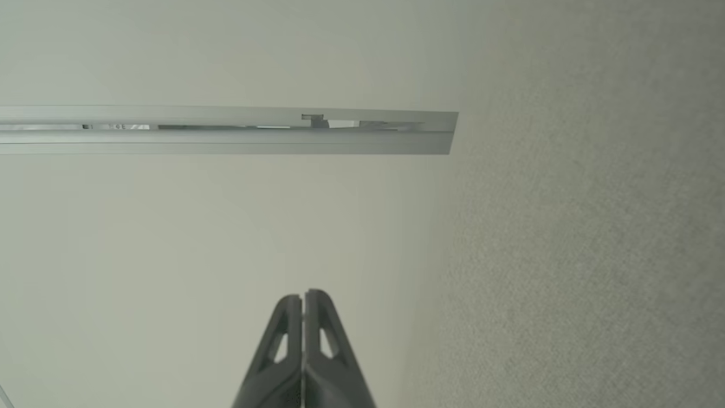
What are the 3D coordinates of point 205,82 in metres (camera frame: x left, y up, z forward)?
(0.242, 0.187, 0.659)

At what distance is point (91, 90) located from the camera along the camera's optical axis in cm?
63.6

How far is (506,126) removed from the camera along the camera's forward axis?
33.2cm

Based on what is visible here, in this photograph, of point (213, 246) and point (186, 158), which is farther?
point (213, 246)

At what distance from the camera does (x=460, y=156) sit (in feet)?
1.376

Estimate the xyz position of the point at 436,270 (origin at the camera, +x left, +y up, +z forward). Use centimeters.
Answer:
(-7.5, -6.9, 44.8)

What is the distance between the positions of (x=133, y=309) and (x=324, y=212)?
1.454 ft

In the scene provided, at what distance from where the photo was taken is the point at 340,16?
0.647 meters

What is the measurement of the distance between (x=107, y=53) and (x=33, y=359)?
68.8cm

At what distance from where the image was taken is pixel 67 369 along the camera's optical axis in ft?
2.719

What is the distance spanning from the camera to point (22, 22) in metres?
0.585

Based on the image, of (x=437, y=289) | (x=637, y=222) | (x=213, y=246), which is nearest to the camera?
(x=637, y=222)

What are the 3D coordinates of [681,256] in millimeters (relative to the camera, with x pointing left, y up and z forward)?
(-119, -21, 174)

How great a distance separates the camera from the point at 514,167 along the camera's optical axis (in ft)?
1.014

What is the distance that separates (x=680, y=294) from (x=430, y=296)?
0.996 feet

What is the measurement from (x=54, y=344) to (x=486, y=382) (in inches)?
35.92

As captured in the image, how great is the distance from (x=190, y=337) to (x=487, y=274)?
28.59 inches

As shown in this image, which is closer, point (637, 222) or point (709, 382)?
point (709, 382)

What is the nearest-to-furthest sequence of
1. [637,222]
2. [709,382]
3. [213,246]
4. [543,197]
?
[709,382] → [637,222] → [543,197] → [213,246]

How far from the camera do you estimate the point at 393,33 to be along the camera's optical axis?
0.666 meters

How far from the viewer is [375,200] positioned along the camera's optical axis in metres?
0.771

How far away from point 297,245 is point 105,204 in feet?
1.153

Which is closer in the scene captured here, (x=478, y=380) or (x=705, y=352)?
(x=705, y=352)
